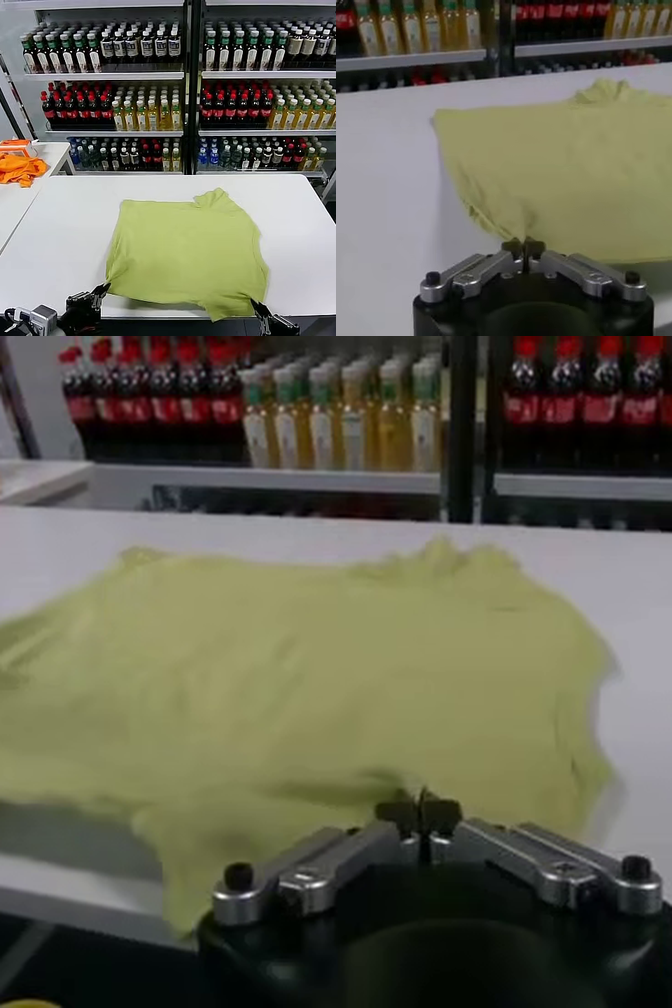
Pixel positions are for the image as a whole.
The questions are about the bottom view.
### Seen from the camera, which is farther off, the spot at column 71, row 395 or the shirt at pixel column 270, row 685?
the spot at column 71, row 395

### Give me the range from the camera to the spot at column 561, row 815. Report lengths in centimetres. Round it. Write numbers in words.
thirty-three centimetres

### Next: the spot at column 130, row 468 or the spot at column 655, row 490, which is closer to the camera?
the spot at column 655, row 490

